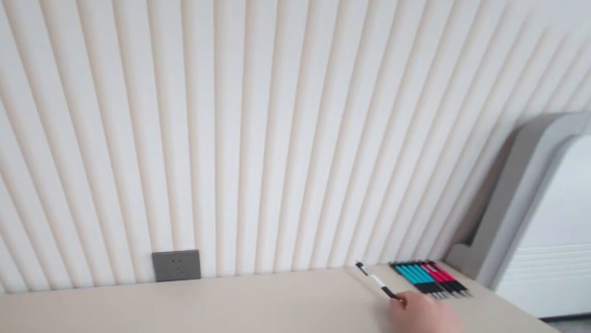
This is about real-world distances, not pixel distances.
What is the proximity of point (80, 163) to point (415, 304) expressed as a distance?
0.566 meters

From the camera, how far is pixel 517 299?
104.8 cm

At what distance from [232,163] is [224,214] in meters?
0.122

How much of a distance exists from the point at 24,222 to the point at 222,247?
1.110 ft

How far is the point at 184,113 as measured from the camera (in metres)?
0.431

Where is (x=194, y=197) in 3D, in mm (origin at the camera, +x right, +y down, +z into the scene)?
(-167, 66, 482)

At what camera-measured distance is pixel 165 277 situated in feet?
1.679

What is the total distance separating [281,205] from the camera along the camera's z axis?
54.6 centimetres

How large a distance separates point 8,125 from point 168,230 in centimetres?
30.2

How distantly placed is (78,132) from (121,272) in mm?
343

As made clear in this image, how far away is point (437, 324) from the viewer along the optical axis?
0.414 meters

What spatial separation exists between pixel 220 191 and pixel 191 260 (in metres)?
0.195

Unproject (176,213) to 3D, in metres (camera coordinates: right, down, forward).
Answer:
(-0.200, 0.101, 0.478)

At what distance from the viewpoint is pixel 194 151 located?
1.496ft

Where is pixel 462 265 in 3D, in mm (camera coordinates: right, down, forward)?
(359, 289, 705)

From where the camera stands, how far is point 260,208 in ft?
1.750

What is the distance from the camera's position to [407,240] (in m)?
0.678

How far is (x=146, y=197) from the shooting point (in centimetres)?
45.3
